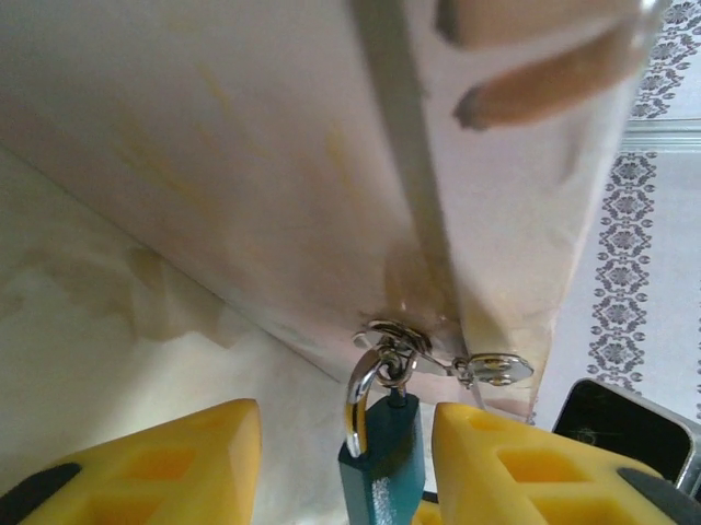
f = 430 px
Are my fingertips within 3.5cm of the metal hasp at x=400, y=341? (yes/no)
yes
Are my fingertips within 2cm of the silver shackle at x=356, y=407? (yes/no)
yes
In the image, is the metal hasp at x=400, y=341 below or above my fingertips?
above
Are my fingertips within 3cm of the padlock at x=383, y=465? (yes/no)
yes
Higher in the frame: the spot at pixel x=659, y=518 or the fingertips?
the fingertips
